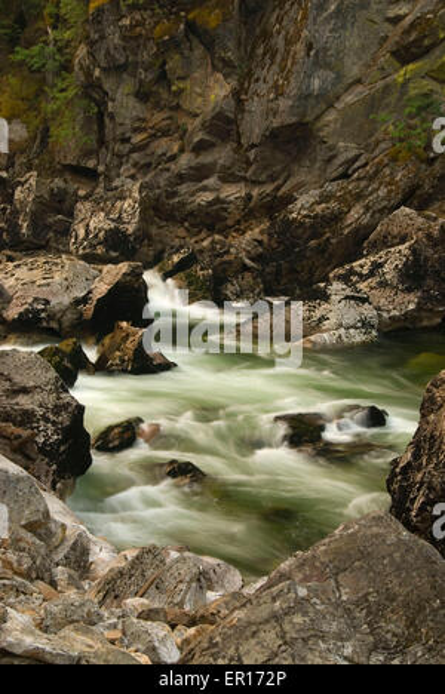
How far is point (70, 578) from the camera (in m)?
4.16
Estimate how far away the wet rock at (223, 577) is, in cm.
467.2
